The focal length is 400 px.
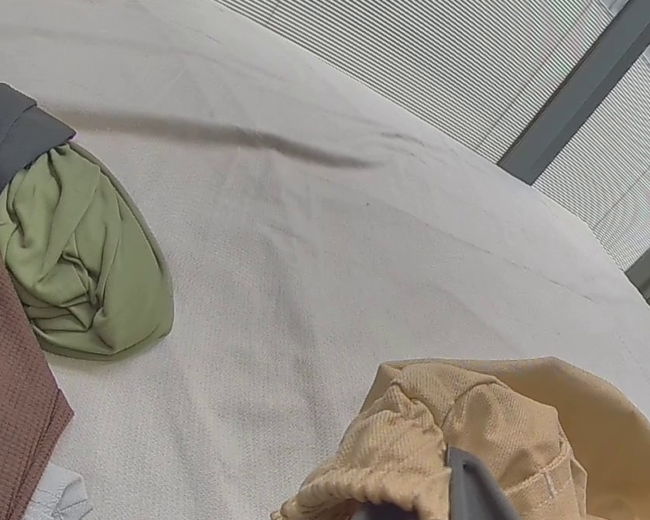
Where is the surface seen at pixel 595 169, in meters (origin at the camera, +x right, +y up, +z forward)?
(1.043, 0.358, 1.310)

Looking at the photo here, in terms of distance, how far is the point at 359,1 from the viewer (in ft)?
3.291

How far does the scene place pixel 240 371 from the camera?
25.2 cm

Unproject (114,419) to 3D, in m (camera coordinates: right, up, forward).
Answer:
(-0.111, -0.080, 0.195)

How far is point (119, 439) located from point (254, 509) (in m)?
0.076

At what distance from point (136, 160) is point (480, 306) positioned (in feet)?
1.287

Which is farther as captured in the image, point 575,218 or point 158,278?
point 575,218

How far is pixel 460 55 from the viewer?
112.4 cm

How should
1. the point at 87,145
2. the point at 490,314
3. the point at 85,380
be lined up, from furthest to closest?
the point at 490,314 > the point at 87,145 > the point at 85,380

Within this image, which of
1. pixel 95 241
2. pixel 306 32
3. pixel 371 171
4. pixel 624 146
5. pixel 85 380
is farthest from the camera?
pixel 624 146

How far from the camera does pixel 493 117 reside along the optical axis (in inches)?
50.10

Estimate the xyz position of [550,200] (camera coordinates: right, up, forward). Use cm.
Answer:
(83.4, 22.3, 133.0)

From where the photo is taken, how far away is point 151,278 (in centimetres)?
24.0

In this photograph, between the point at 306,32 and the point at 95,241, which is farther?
the point at 306,32

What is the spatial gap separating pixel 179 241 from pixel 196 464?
16.4 centimetres

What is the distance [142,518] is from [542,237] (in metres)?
0.928

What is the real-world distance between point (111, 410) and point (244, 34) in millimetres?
839

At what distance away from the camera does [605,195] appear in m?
1.387

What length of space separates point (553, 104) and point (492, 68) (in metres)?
0.298

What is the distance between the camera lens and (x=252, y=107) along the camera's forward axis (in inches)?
20.90

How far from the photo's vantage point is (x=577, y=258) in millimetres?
891

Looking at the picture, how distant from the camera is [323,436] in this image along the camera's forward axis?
243 mm
